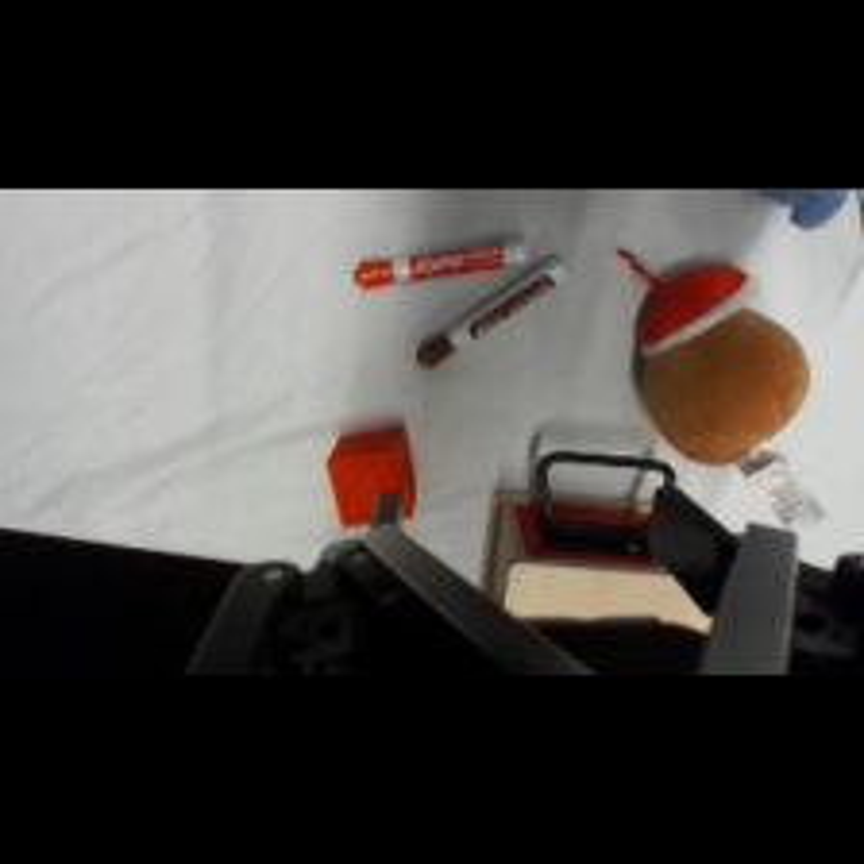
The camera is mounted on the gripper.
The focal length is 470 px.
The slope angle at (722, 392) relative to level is 30 deg.
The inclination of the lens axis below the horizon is 70 deg.
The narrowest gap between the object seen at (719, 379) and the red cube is 0.176 m.
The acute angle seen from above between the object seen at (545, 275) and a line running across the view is 35 deg.
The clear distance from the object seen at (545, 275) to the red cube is 0.054 m.
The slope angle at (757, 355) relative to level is 31 deg.
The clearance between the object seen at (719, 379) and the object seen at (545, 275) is 0.042 m.
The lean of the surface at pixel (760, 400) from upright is 82 deg.
